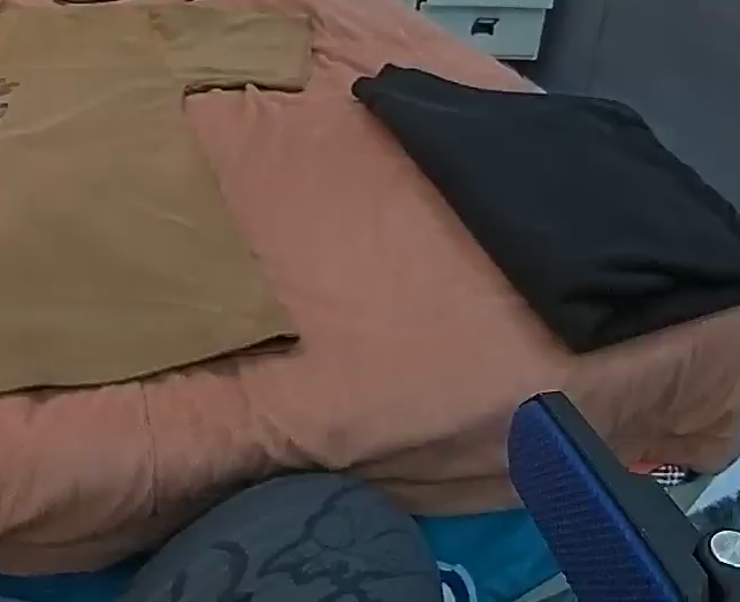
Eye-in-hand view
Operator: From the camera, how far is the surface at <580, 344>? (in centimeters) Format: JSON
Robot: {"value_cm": 36.2}
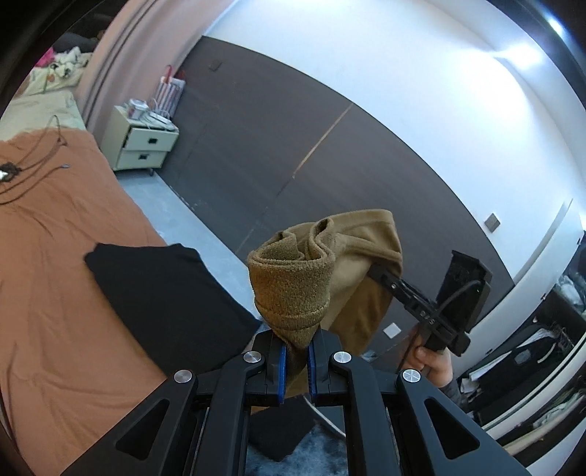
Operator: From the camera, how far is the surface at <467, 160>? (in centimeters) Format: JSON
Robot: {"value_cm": 83.1}
